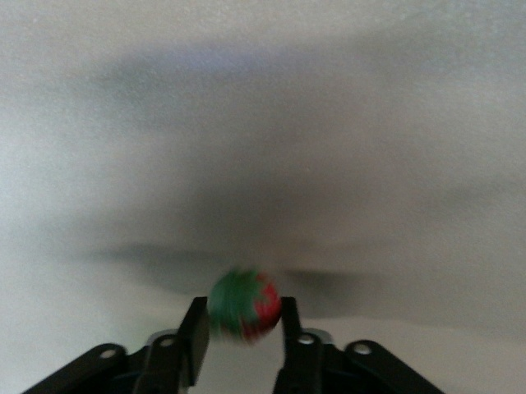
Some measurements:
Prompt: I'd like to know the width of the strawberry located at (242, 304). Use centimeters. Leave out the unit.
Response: 3.4

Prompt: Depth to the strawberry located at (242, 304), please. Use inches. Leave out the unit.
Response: 5.4

